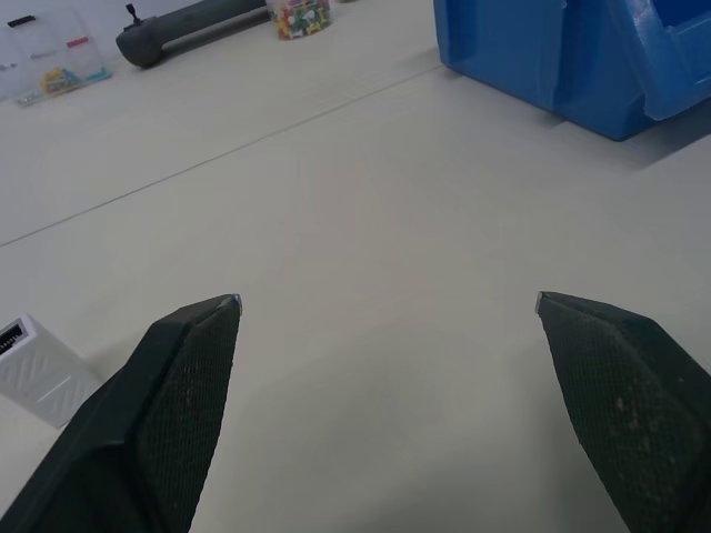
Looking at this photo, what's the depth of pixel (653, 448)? It's about 0.063 meters away.
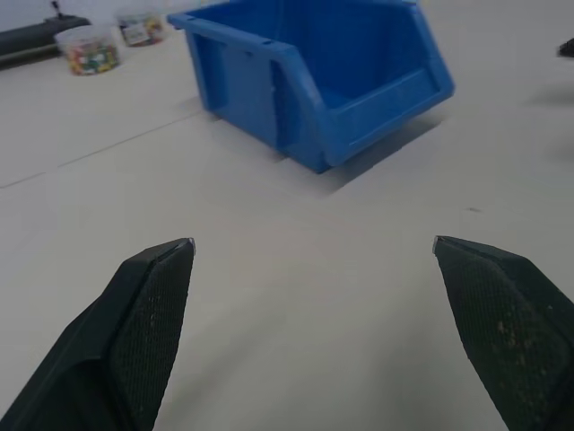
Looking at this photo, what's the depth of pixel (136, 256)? It's about 0.082 meters away.
